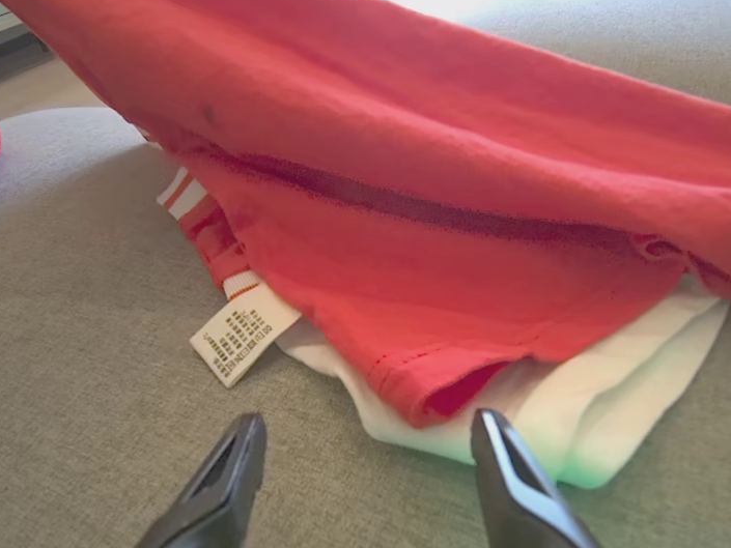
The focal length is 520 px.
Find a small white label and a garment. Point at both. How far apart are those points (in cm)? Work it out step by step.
Small white label: at (254, 318), depth ≈ 17.3 cm
Garment: at (475, 192), depth ≈ 16.5 cm
Difference in the image plane ≈ 8.2 cm
Depth difference = 17.3 − 16.5 = 0.8 cm
Total distance = √(difference in the image plane² + depth difference²) = √(8.2² + 0.8²) = 8.2 cm
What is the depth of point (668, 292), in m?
0.16
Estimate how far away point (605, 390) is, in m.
0.13
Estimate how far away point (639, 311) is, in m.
0.15
